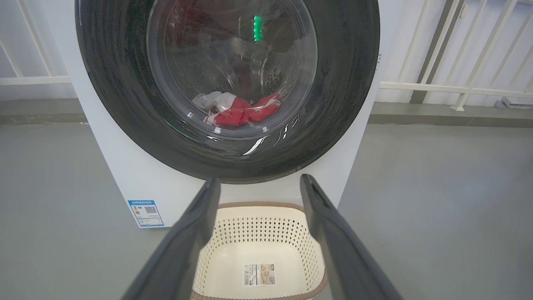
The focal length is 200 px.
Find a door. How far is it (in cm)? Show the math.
Location: (124, 104)
Edges: (96, 91), (367, 91)
Size in the image = 367 - 96 = 271 px
Real size ≈ 47.1 cm
Depth = focal length * real size / size in the image = 200 * 47.1 / 271 = 34.8 cm
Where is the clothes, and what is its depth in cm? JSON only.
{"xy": [240, 112], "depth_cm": 48.1}
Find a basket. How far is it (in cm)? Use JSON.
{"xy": [258, 233], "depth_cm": 55.4}
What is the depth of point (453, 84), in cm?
131.5
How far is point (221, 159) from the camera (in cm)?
42.5
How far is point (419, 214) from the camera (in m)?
0.674
